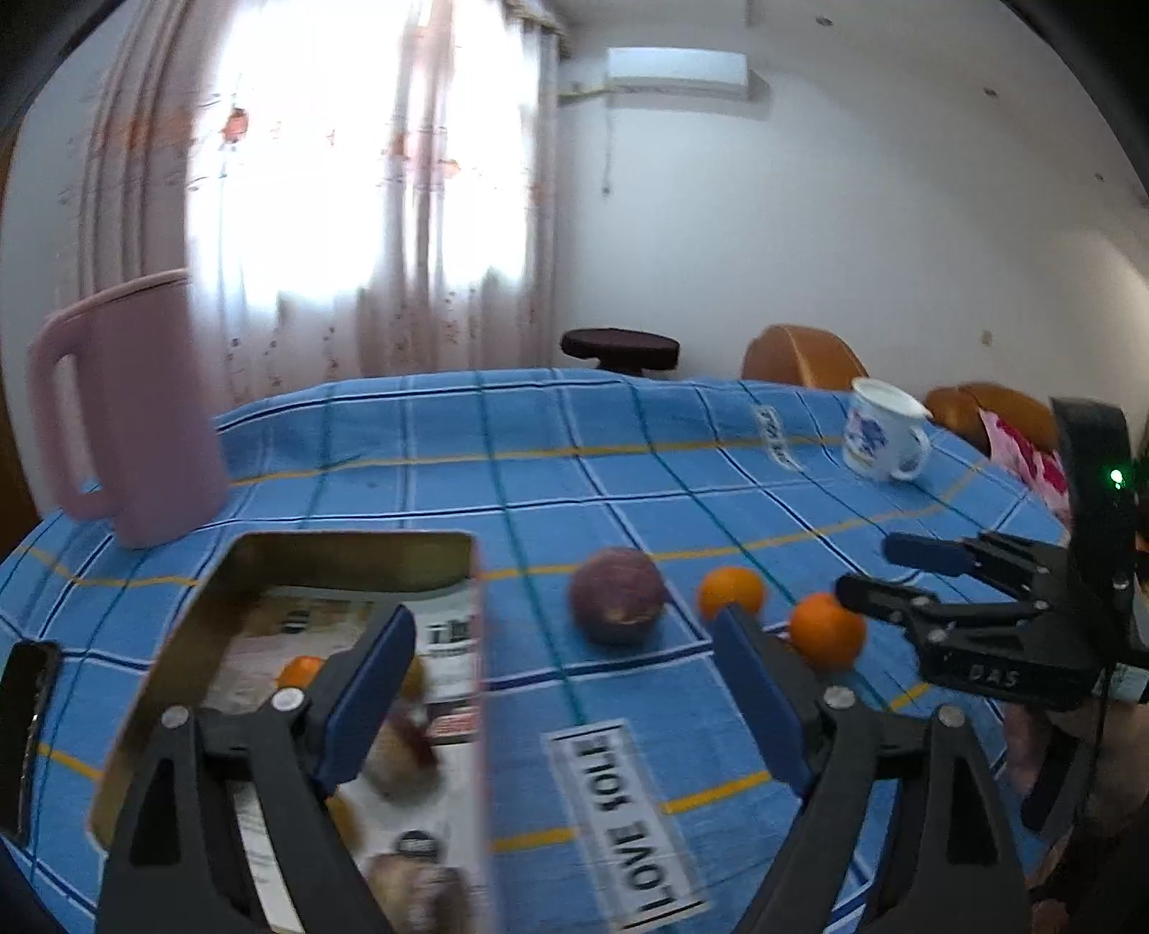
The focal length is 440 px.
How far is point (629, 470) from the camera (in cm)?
39.1
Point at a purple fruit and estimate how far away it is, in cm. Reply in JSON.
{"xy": [618, 604], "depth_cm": 19.6}
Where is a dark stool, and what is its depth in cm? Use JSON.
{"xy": [622, 349], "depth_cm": 198.9}
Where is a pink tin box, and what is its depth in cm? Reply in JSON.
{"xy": [460, 575], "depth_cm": 23.4}
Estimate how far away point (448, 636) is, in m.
0.21
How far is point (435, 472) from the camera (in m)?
0.37
